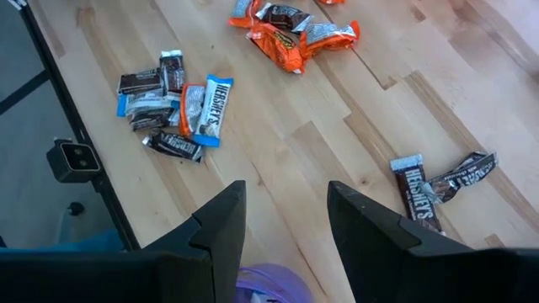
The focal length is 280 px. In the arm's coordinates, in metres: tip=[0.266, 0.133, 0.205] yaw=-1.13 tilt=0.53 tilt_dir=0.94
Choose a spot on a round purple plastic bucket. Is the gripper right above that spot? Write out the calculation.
Round purple plastic bucket: pixel (257, 281)
Spot straight below the gripper: (328, 185)
Offset right in the picture ≈ -0.055 m
Offset up in the picture ≈ -0.078 m
Picture right, in the arm's axes = (cos(yaw), sin(yaw)) = (cos(-1.13), sin(-1.13)) = (0.427, -0.904)
Picture up, in the arm's axes = (-sin(yaw), cos(yaw)) = (0.904, 0.427)
Move = offset right * picture right + offset up * picture up = -0.055 * (0.427, -0.904) + (-0.078) * (0.904, 0.427) = (-0.094, 0.016) m
Target = tip + move = (0.266, 0.133) + (-0.094, 0.016) = (0.172, 0.149) m
Length of the move = sqrt((-0.094)^2 + 0.016^2) = 0.095 m
Lined up (within 0.02 m)? 0.095 >= 0.02, so no
